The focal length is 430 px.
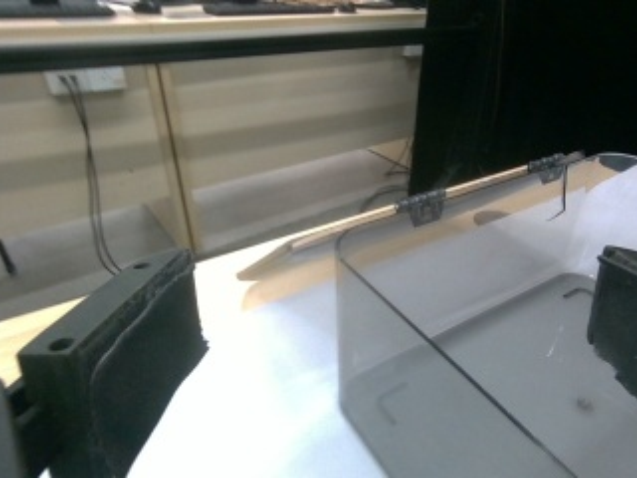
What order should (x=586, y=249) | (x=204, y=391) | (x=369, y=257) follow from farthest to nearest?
(x=586, y=249)
(x=204, y=391)
(x=369, y=257)

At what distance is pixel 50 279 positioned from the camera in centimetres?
146.8

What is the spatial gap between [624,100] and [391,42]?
2.085ft

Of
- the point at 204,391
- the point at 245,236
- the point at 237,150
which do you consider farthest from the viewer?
the point at 245,236

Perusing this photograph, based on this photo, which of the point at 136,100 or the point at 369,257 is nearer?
the point at 369,257

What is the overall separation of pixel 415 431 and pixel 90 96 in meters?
1.231

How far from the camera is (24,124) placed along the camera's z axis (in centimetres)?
109.7

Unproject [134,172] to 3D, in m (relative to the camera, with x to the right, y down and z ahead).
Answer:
(-0.532, -0.194, 1.299)

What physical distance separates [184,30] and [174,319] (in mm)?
1251

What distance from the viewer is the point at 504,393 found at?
9.14 inches

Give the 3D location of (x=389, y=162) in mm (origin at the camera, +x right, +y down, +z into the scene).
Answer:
(368, -396, 2212)

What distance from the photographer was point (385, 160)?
87.48 inches

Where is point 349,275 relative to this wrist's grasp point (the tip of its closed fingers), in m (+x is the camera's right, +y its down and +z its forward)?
(-0.006, 0.007, 0.057)

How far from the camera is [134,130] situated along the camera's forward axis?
1.243 meters

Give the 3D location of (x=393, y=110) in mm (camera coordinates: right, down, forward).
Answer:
(302, -516, 1717)

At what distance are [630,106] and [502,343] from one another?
1.145 metres

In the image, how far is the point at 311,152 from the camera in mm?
1613

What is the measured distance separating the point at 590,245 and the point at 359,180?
1771 millimetres

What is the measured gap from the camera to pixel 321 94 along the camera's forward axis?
151.7 centimetres

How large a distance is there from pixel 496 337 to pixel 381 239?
0.119 meters

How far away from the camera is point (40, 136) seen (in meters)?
1.125

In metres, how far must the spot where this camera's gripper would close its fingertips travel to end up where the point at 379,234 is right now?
0.097

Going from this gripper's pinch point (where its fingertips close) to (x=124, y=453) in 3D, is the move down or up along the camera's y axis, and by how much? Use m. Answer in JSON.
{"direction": "down", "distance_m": 0.026}

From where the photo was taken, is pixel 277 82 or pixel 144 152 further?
pixel 277 82

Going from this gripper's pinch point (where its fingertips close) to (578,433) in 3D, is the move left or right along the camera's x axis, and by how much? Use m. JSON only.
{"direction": "right", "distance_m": 0.114}

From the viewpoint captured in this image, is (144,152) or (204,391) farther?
(144,152)

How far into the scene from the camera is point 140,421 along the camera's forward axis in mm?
73
